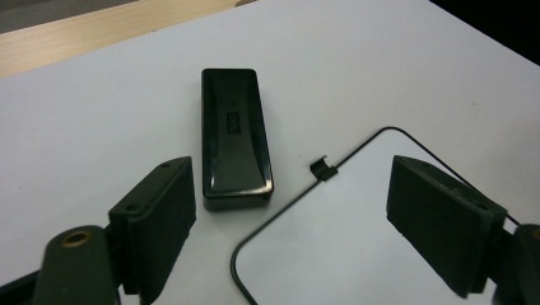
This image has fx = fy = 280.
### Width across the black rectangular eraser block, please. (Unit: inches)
1.9 in

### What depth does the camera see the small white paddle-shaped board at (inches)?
8.3 in

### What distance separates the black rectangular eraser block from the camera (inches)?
8.4 in

